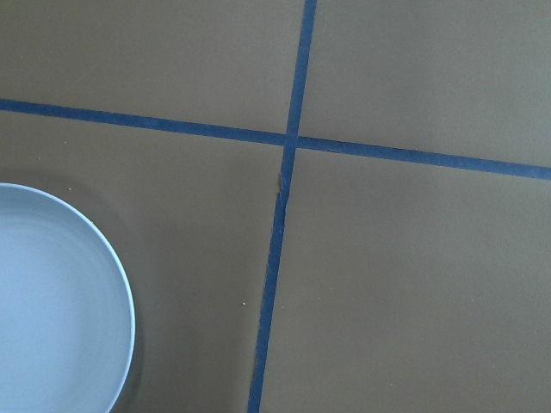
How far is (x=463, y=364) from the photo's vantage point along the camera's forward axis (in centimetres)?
32.6

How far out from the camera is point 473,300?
0.33 m

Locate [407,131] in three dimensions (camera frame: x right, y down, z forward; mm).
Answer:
(109, -62, 333)

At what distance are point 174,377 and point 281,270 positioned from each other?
0.418 feet

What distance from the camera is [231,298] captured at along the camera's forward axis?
33.4 cm

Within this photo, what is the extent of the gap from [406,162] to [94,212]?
0.880 ft

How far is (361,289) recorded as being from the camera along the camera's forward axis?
330mm

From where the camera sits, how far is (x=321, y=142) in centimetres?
33.5

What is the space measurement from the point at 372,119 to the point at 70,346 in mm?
317

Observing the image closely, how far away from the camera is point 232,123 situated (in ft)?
1.11

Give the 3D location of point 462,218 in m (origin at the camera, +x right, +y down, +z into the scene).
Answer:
(0.154, 0.011, 0.329)

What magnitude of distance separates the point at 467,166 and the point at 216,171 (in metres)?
0.21

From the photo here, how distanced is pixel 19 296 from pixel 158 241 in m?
0.13

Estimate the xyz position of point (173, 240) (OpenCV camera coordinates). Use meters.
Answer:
(-0.087, 0.030, 0.337)

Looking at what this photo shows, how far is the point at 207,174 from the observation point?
1.109 feet

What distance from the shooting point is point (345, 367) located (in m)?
0.33

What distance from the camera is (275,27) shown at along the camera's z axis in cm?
34.0

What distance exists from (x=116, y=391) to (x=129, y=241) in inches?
4.68
